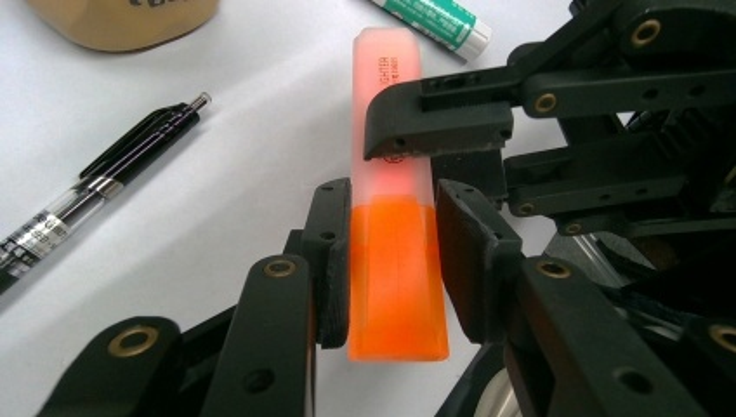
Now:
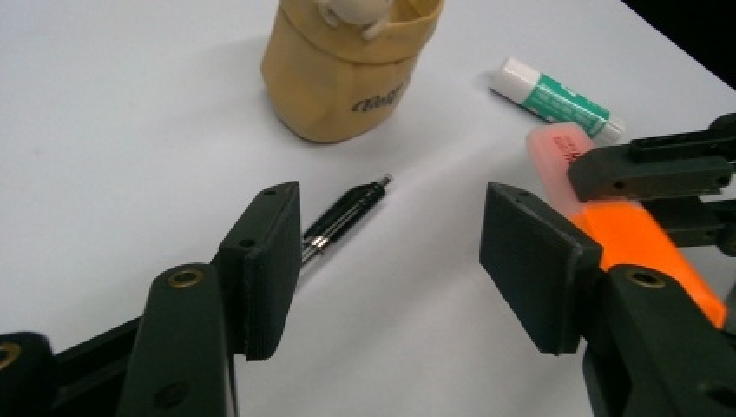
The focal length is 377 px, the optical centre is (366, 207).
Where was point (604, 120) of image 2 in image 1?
[470, 27]
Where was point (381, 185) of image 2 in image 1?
[192, 106]
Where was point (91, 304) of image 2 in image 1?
out of view
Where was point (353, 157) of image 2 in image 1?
[160, 71]
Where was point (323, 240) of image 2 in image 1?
[105, 181]
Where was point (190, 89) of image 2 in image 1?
out of view
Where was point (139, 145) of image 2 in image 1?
out of view
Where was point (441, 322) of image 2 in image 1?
hidden
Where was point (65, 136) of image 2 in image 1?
out of view
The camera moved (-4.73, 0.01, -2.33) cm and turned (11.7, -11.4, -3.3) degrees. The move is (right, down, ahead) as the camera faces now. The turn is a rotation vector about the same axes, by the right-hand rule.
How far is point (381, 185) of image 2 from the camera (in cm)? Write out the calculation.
In image 1: (192, 106)
Lens distortion: small
With the camera's turn undone = (192, 106) rotated by (-11.7, 11.4, 3.3) degrees = (284, 183)
Disparity in x = 284 − 381 = -97 px
Pixels from centre = 284 − 366 = -82 px
Depth = (focal length × move right − pixels from centre × move ahead) / disparity = (377 × (-4.73) − (-82) × (-2.33)) / (-97) = (-1783.21 − 191.06) / (-97) = -1974.27 / (-97) = 20.4 cm
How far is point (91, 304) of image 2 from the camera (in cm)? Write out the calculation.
In image 1: out of view, so can't triangulate
Estimated depth ≈ 14.7 cm
